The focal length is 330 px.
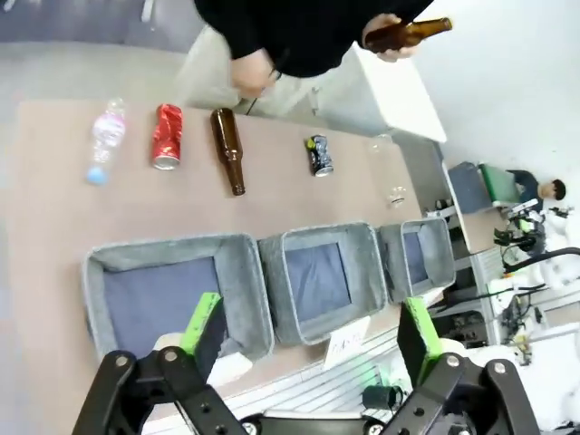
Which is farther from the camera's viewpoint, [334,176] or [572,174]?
[572,174]

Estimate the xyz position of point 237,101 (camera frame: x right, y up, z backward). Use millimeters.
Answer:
(-149, 342, -886)

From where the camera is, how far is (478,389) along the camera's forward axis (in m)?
0.09

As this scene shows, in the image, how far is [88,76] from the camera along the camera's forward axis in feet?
4.23

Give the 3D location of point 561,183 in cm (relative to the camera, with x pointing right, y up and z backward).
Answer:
(270.8, 38.7, -246.4)

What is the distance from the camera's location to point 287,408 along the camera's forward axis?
74.5 cm

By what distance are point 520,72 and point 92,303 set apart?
3.52m

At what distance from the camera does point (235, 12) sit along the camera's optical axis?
581 millimetres

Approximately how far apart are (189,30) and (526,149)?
332.7 cm

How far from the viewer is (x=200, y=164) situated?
0.66m

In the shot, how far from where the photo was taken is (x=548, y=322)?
1.99 metres

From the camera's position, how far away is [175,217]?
59.7 cm

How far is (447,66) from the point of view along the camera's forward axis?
8.200 feet

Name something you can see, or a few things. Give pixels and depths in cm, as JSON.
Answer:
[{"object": "red can", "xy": [168, 136], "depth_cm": 57.8}, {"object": "basket", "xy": [441, 255], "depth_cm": 101.9}, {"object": "silver can", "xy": [317, 154], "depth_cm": 84.0}]

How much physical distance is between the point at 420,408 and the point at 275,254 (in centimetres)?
53.1

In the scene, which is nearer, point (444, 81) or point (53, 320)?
point (53, 320)

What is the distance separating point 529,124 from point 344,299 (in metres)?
3.32

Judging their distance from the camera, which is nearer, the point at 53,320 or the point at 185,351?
the point at 185,351
